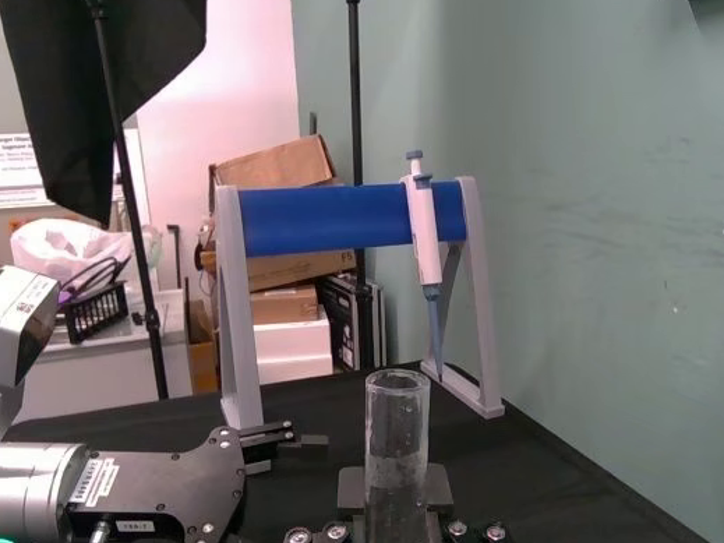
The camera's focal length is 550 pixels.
Give the depth of the surface at (514, 154) relative to the camera. [cm] 107.7cm
Find the distance between the surface at (586, 338) and the camera. [cm] 93.9cm
Does the surface at (304, 281) appear deeper in the image than the surface at (476, 235)? yes
What's the spatial distance between the surface at (360, 285) and the surface at (304, 281)? [cm] 75.4cm
hey which is further back, the surface at (360, 285) or the surface at (176, 184) the surface at (176, 184)
